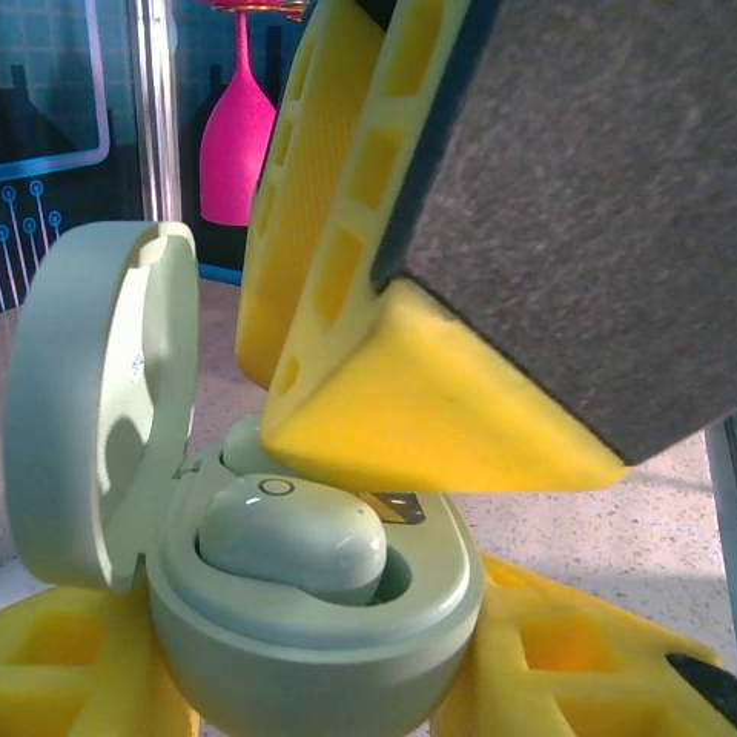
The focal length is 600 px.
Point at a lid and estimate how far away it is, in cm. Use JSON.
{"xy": [68, 492], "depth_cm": 4.9}
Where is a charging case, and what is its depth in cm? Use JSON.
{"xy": [280, 637], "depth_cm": 5.4}
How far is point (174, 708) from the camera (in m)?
0.07
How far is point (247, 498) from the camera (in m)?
0.07
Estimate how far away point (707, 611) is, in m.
0.34
